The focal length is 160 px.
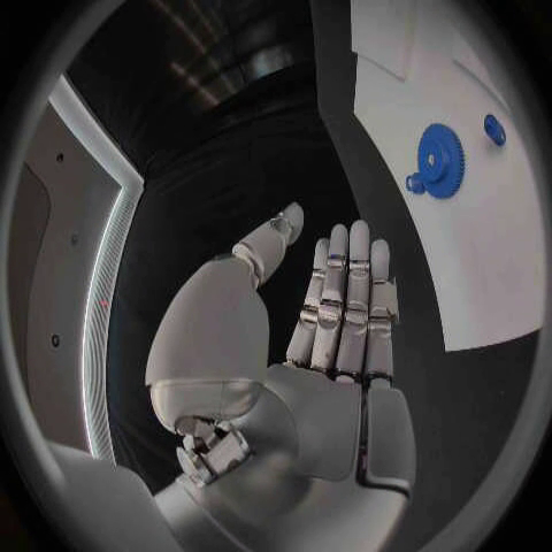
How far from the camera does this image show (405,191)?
162 mm

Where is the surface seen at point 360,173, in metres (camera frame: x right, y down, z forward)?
(0.209, -0.211, 0.334)

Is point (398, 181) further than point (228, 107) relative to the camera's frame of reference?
No

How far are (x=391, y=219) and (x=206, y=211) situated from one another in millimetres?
951

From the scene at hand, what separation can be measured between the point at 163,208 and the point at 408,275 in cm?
148.8

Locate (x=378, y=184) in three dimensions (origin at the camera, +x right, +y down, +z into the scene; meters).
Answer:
(0.196, -0.144, 0.249)

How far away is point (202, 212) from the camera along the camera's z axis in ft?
2.903

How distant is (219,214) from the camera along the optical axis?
841 millimetres

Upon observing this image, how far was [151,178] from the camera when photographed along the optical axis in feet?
4.176

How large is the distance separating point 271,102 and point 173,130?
87.6cm

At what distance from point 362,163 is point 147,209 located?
5.519ft

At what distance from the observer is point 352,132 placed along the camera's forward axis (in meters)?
0.300

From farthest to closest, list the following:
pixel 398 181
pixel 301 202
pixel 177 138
1. pixel 177 138
2. pixel 301 202
3. pixel 398 181

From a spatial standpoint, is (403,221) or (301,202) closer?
(403,221)

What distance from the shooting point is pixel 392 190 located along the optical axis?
20.3cm

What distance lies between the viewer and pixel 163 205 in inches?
41.14

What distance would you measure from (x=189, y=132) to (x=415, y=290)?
1.657 meters

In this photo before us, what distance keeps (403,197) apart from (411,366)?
0.222 meters

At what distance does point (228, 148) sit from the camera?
3.264 ft

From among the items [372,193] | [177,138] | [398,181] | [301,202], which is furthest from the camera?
[177,138]

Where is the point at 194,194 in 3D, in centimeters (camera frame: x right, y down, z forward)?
(-59.4, -46.3, 95.9)

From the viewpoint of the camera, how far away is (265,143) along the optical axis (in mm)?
908

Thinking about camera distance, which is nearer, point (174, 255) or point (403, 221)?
point (403, 221)
